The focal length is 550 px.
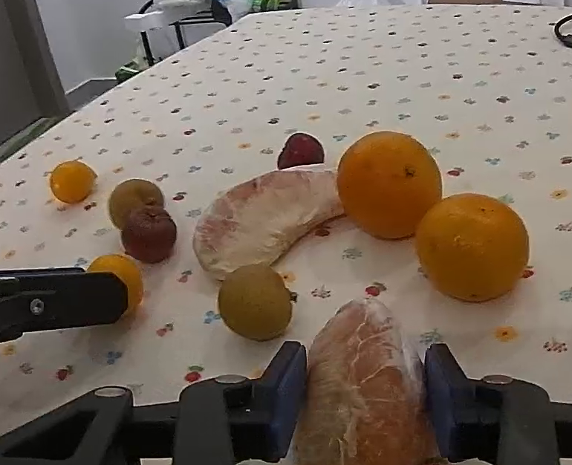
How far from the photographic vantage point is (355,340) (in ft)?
0.426

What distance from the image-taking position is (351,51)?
433 mm

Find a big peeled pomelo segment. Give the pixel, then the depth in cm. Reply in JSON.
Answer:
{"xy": [272, 219], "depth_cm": 23.5}

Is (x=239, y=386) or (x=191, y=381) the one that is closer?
(x=239, y=386)

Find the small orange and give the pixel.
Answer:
(128, 275)

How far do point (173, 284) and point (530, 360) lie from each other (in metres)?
0.146

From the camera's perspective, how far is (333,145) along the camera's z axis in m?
0.306

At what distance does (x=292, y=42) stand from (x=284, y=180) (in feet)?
0.921

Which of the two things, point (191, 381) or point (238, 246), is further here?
point (238, 246)

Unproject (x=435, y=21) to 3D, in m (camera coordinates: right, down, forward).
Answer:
(0.131, -0.191, 0.463)

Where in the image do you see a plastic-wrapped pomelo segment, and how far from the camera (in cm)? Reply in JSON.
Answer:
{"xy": [365, 401], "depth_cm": 11.4}

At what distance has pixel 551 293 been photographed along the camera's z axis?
0.597ft

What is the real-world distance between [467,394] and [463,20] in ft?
1.455

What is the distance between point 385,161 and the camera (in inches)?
8.32

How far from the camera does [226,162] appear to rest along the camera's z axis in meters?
0.314

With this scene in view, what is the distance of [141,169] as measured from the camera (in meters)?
0.330

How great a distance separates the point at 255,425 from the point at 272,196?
0.506ft

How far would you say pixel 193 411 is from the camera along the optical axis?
0.283ft

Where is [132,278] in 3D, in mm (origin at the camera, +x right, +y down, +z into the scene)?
(-59, 17, 207)

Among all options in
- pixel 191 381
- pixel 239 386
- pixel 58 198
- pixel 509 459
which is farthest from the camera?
pixel 58 198
